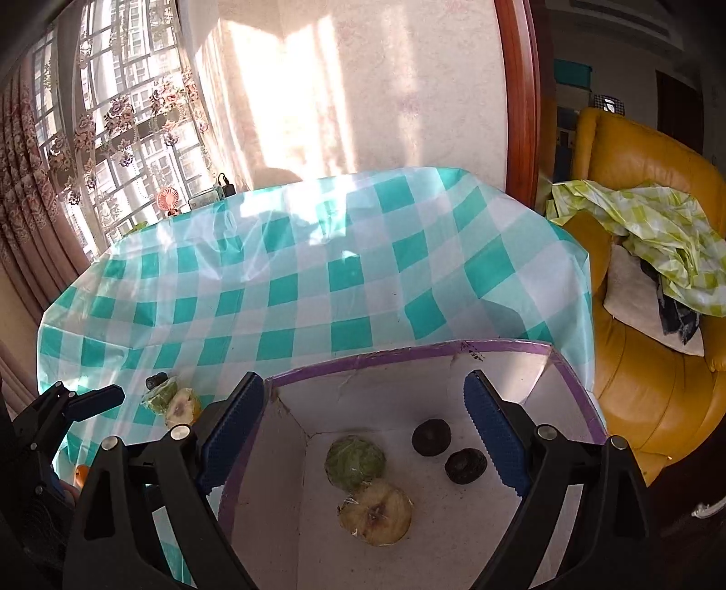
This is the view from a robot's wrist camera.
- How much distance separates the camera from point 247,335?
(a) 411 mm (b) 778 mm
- (a) 411 mm
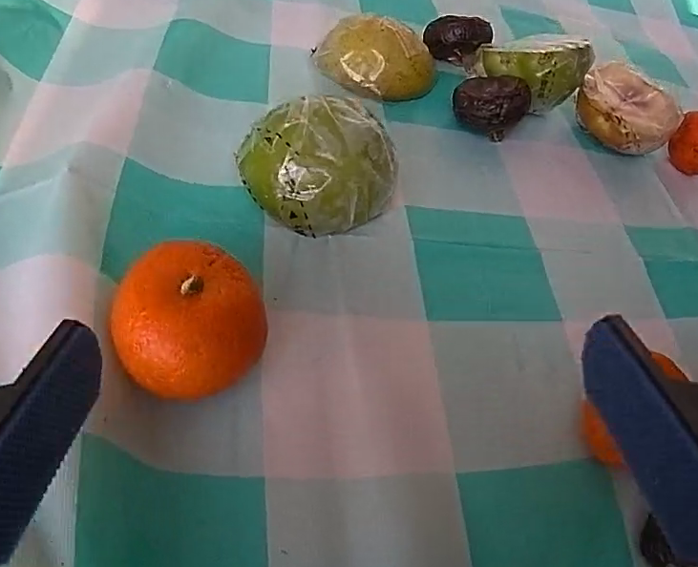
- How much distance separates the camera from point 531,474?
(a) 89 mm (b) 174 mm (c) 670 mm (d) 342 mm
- (b) 174 mm
